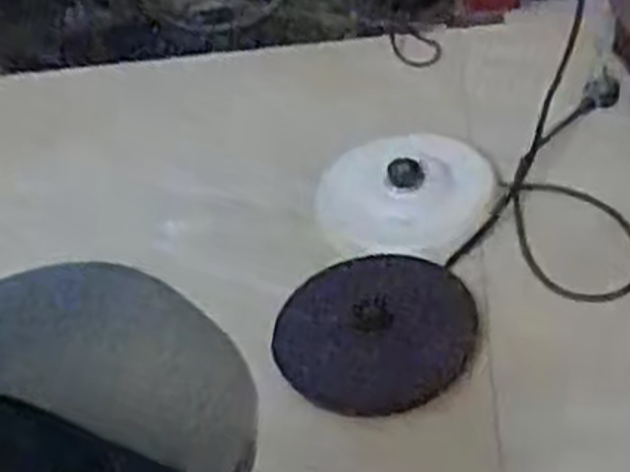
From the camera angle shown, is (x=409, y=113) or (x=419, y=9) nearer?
(x=409, y=113)

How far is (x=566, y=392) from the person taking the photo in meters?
0.811

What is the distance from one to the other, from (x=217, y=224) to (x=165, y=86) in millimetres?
277

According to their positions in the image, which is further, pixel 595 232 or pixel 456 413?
pixel 595 232

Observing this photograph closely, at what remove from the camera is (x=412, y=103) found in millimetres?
1090

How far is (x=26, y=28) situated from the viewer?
56.21 inches

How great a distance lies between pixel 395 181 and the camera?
984mm

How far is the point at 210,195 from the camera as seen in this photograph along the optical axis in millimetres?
1072

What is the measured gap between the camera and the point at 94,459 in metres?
0.382

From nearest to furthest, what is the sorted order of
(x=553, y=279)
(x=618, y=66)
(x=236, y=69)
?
1. (x=553, y=279)
2. (x=618, y=66)
3. (x=236, y=69)

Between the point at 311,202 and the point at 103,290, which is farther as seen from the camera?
the point at 311,202

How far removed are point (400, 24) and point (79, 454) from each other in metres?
0.928

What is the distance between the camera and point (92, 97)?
1.238 metres

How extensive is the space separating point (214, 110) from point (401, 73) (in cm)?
21.1

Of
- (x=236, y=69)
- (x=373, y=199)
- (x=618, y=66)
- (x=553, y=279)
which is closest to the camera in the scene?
(x=553, y=279)

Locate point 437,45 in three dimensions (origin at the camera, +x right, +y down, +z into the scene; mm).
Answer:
(136, -212, 1194)

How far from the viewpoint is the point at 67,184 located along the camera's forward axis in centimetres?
113.0

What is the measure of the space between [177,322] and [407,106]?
2.203 feet

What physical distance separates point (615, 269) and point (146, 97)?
59.7 centimetres

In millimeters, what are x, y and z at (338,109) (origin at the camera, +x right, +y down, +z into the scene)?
(24, -134, 1138)

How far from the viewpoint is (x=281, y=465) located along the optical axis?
0.771 m

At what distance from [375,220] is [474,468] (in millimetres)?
276

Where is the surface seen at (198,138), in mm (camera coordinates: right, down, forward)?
(-123, -103, 1160)
